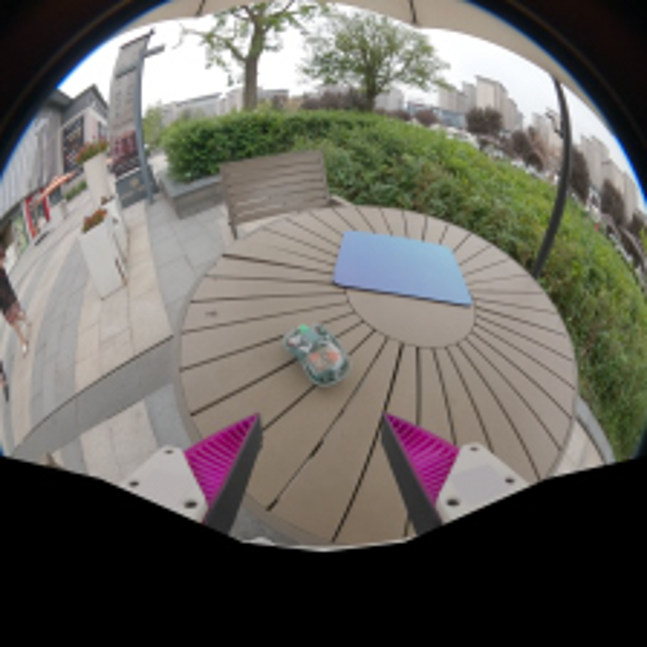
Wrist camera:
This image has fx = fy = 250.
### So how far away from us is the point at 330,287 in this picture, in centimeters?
42.7 centimeters

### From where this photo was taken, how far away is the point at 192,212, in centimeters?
253.6 centimeters

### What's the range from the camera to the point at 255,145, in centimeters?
269.4 centimeters

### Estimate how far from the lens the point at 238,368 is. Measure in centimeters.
31.3 centimeters

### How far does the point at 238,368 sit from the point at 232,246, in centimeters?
32.6 centimeters

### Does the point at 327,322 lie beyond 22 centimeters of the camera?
yes

